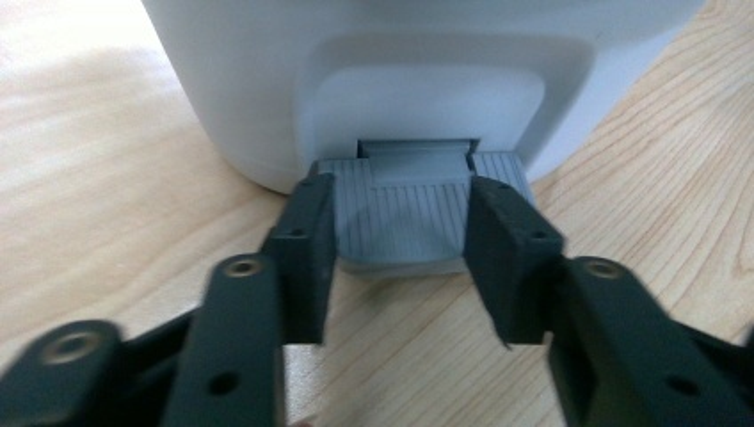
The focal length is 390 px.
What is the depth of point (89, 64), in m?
0.18
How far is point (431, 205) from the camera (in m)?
0.11
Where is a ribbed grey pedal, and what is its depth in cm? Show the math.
Pixel: (401, 189)
Edge pixels: (423, 143), (426, 273)
Span in pixels = sqrt((426 - 423)**2 + (273 - 143)**2) = 130 px
True span ~ 3.9 cm
Depth = focal length * true span / span in pixels = 390 * 3.9 / 130 = 11.7 cm
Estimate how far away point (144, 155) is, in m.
0.15
